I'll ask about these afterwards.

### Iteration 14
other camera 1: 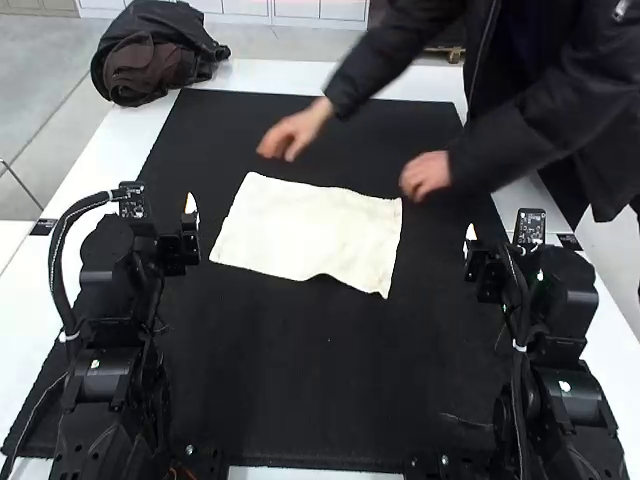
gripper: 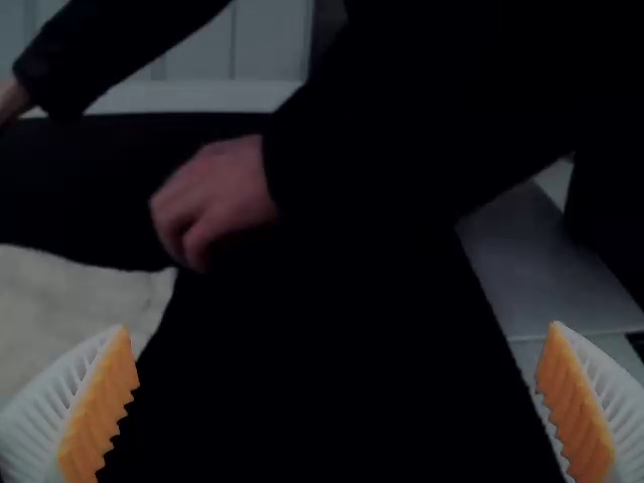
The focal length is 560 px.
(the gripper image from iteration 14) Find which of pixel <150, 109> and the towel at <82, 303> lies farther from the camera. Pixel <150, 109>

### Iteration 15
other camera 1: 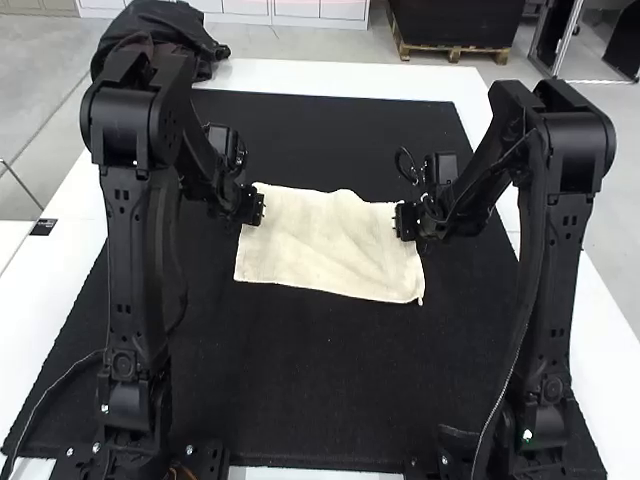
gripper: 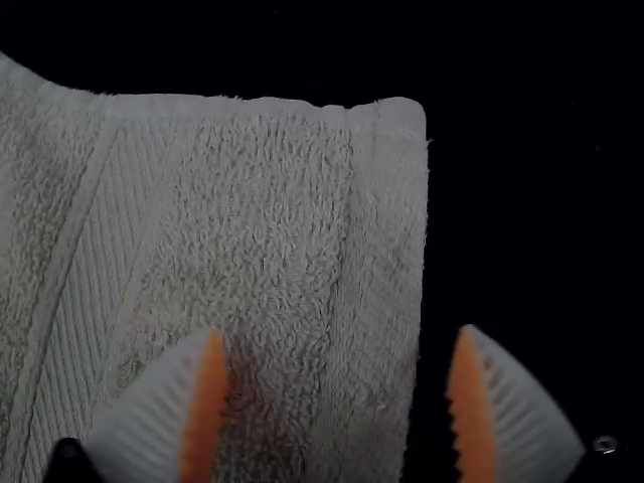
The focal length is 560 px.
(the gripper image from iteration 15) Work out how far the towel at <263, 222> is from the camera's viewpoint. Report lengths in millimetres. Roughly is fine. 131 millimetres
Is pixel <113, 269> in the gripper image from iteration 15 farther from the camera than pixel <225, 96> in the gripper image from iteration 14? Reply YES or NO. NO
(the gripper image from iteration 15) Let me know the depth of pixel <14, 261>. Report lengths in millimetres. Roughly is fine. 124 millimetres
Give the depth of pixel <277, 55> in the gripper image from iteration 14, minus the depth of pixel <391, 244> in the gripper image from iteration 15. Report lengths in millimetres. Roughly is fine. 3071 millimetres
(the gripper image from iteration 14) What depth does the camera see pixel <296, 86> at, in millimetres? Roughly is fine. 1051 millimetres
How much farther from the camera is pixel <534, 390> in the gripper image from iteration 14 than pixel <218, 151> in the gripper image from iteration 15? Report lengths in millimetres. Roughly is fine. 243 millimetres
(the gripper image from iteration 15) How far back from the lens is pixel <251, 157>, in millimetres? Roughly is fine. 138 millimetres
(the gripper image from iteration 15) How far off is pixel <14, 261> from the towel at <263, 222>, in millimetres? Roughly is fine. 68 millimetres
